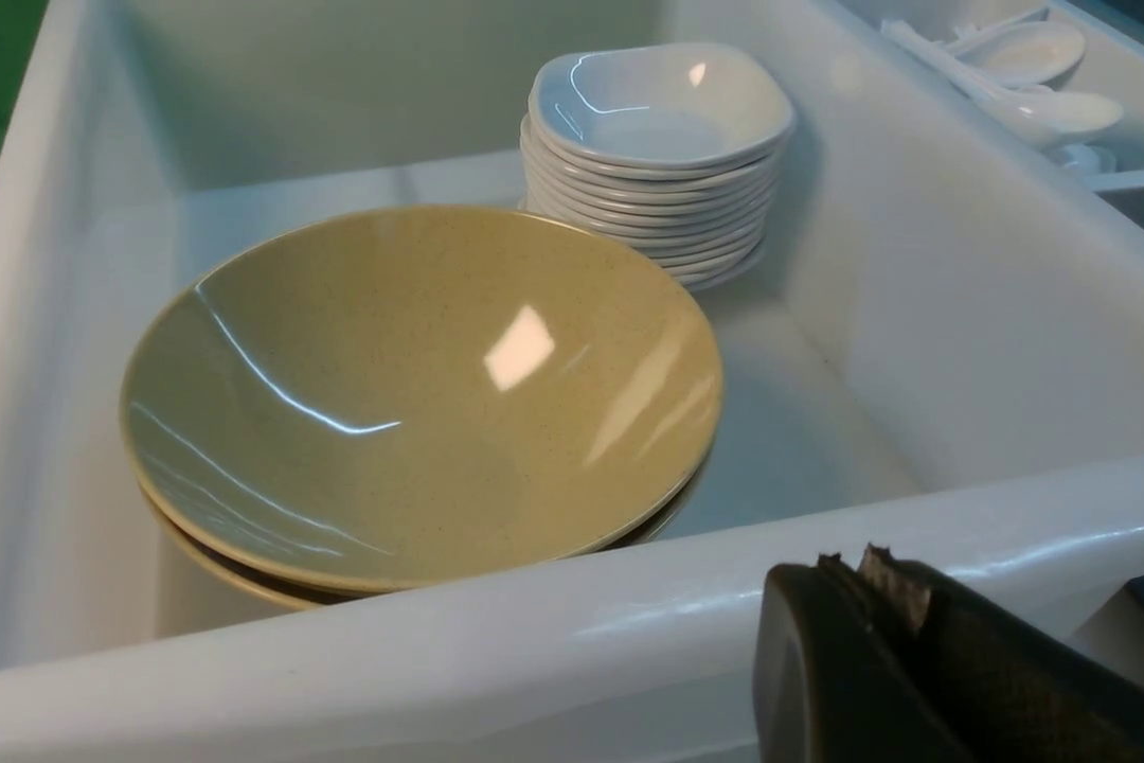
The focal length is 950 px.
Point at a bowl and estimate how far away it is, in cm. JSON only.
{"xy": [425, 385], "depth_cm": 44.5}
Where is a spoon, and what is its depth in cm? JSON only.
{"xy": [1052, 120], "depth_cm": 53.6}
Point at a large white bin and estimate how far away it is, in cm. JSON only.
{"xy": [939, 324], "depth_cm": 40.5}
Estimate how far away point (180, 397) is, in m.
0.38
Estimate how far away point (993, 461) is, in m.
0.38
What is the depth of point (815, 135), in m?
0.48
